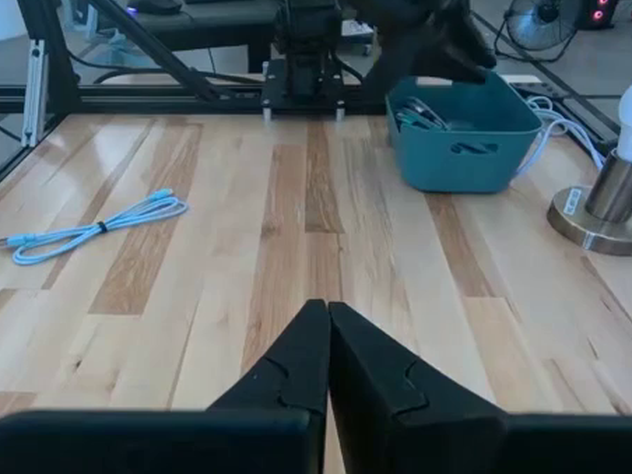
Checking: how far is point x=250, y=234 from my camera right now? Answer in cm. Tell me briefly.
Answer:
45.1 cm.
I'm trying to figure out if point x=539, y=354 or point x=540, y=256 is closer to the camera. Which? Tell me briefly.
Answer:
Point x=539, y=354 is closer to the camera.
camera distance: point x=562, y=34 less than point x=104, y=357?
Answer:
no
